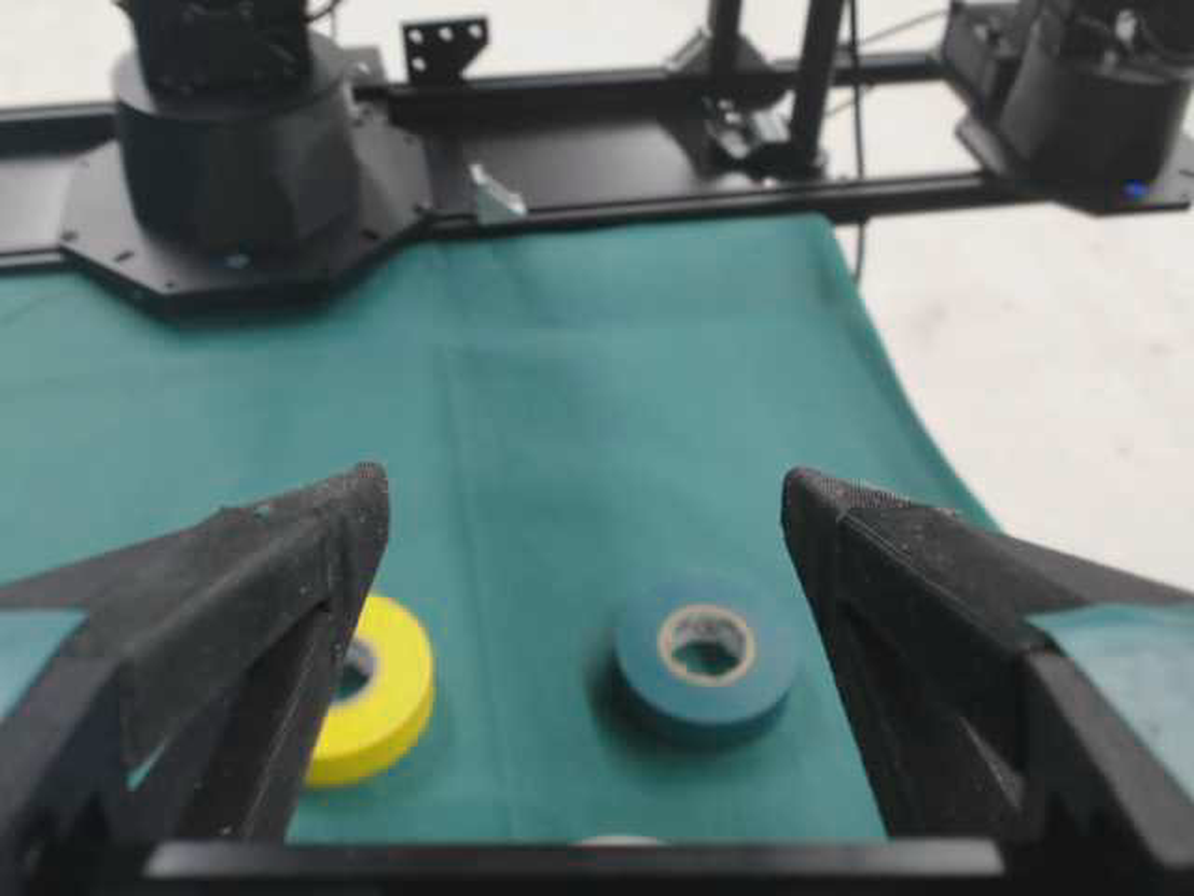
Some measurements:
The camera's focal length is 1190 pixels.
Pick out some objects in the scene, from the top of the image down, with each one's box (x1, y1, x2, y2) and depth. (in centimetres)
- blue tape roll: [616, 581, 797, 745], 44.5 cm
- yellow tape roll: [306, 594, 435, 788], 43.1 cm

